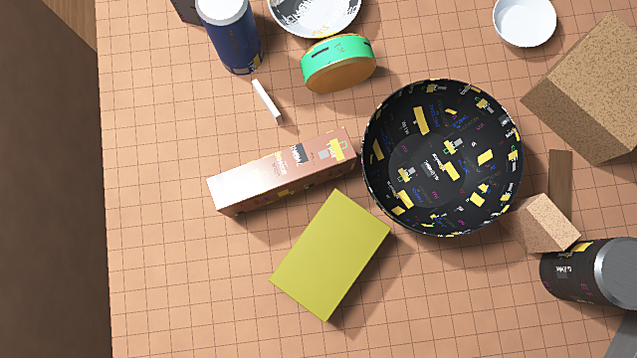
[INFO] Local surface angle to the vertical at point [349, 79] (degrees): 0°
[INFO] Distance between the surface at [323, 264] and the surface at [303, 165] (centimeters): 10.7cm
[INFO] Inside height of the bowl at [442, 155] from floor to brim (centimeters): 7.5cm
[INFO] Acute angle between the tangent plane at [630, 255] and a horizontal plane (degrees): 0°
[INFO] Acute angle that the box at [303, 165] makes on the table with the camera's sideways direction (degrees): 21°
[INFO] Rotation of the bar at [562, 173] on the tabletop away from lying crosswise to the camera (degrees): 84°
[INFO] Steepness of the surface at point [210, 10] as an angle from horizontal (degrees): 1°
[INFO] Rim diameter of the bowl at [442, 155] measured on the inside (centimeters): 16.7cm
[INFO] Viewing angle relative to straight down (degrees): 10°
